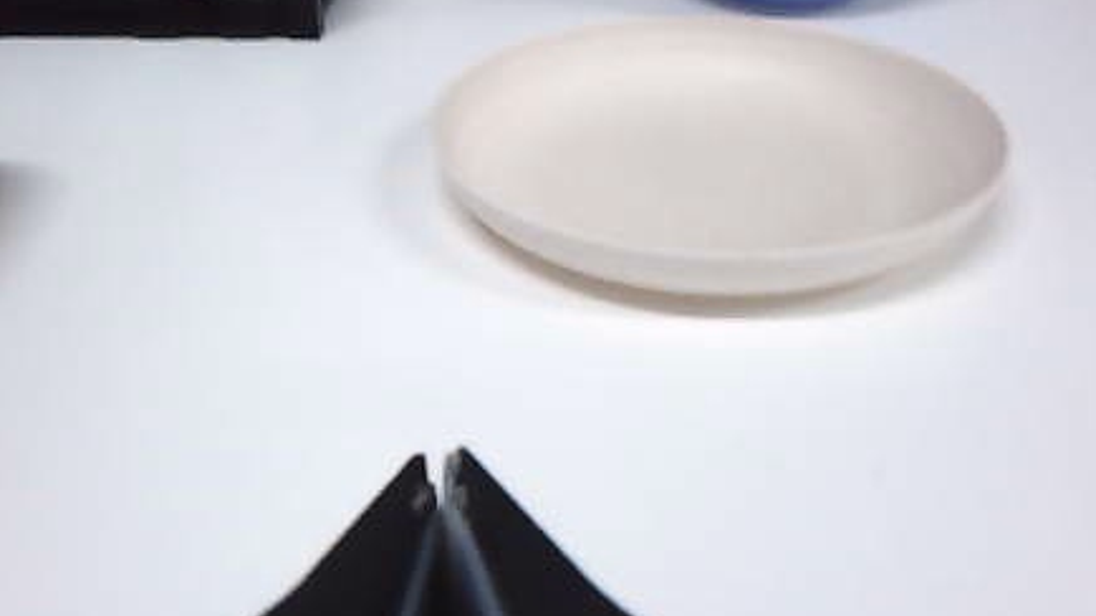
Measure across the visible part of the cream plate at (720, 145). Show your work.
True span ≈ 19.2 cm
Opposite edges: (436, 138), (1000, 178)
Apparent span = √((1000 − 436)² + (178 − 138)²) = 565 px
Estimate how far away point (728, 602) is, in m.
0.264
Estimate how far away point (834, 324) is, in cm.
35.3
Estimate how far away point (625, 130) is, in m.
0.460
